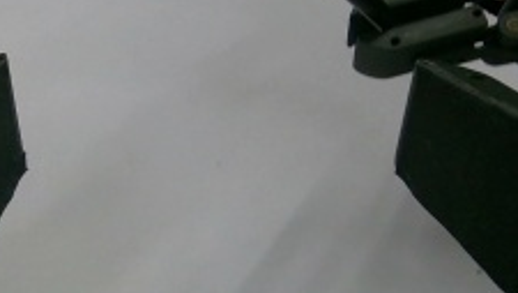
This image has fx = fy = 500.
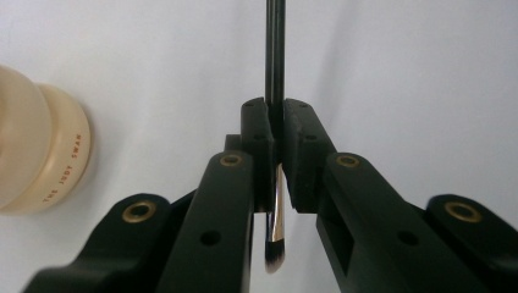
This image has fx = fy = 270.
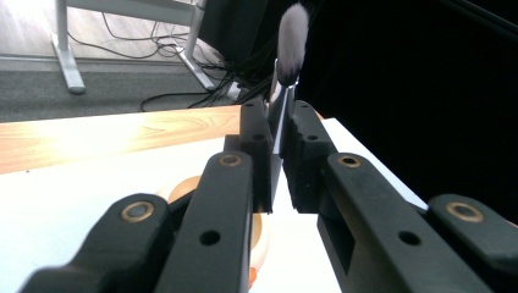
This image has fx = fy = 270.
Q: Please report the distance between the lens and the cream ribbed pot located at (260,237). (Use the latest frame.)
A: About 8.2 in from the camera.
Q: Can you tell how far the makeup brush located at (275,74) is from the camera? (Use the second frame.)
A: The depth is 3.9 in.
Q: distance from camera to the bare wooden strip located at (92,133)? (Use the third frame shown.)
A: About 14.2 in.
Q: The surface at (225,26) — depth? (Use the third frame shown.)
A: About 78.1 in from the camera.
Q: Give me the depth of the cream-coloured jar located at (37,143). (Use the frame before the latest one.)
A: 6.6 in from the camera.
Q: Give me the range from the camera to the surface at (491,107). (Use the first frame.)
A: 3.4 in from the camera.
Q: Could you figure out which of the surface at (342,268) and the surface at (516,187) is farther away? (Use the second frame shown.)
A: The surface at (516,187) is the more distant one.
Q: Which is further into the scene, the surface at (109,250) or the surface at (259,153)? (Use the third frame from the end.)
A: The surface at (259,153), by depth.
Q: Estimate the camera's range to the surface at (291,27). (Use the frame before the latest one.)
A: Around 7.7 in.
